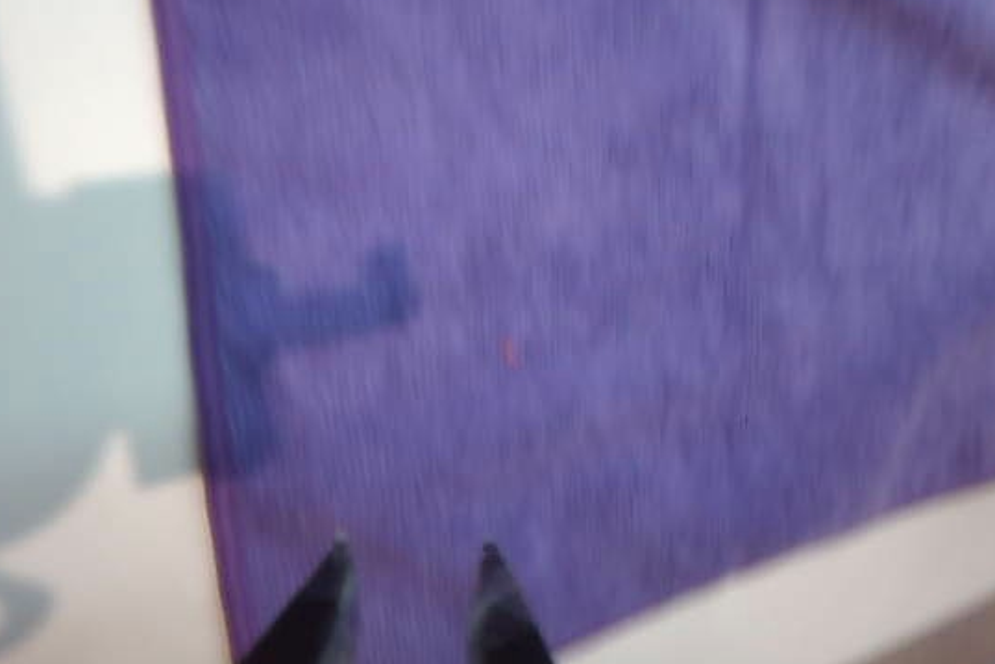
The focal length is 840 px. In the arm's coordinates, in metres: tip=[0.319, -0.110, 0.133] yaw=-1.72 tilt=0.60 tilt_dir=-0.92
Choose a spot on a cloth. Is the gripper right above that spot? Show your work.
Cloth: pixel (631, 161)
Going straight down, the gripper lands at: (262, 376)
Gap right in the picture ~ 0.091 m
Gap up in the picture ~ 0.049 m
Picture right, in the arm's axes = (cos(yaw), sin(yaw)) = (cos(-1.72), sin(-1.72)) = (-0.149, -0.989)
Picture up, in the arm's axes = (-sin(yaw), cos(yaw)) = (0.989, -0.149)
Move = gap right * picture right + gap up * picture up = 0.091 * (-0.149, -0.989) + 0.049 * (0.989, -0.149) = (0.035, -0.097) m
Goal = tip + move = (0.319, -0.110) + (0.035, -0.097) = (0.354, -0.207) m
Distance to move = sqrt(0.035**2 + (-0.097)**2) = 0.103 m
Lined up (within 0.02 m)? 0.103 >= 0.02, so no
